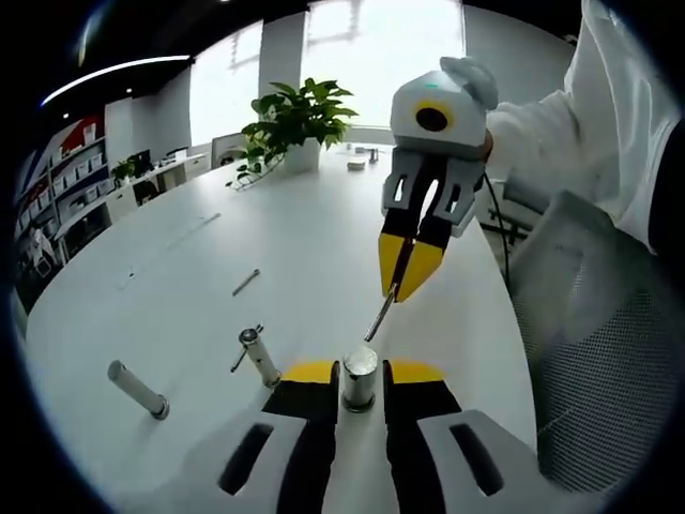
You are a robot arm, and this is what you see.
Prompt: The spot at pixel (228,320) farther than the spot at pixel (259,350) by, in millimeters? Number only.
Response: 80

Prompt: Please tell me the depth of the loose cotter pin near (247,281) as seen from the camera. Report lengths in millimeters. Number only.
Response: 264

Prompt: Between the potted plant near (293,124) and the spot at pixel (174,247), which is nearer the lens?
Response: spot at pixel (174,247)

Prompt: Tell me the distance from the camera to the spot at pixel (184,199). Report lengths in millimeters. Number only.
Response: 582

Prompt: Please compute the straight-line distance between the potted plant near (293,124) and the loose cotter pin near (247,281). Report lengths in millimeters. Number only.
Response: 611

